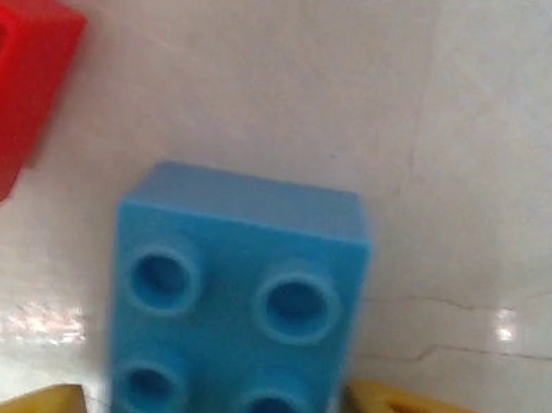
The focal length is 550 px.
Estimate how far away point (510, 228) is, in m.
0.079
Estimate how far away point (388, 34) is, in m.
0.074
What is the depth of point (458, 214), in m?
0.080
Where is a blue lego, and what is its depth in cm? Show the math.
Location: (242, 267)
Edges: (111, 348), (342, 369)
Size in the image = √((342 - 111)² + (369 - 348)²) = 232 px
Physical size ≈ 3.1 cm
Depth = focal length × physical size / size in the image = 550 × 3.1 / 232 = 7.3 cm
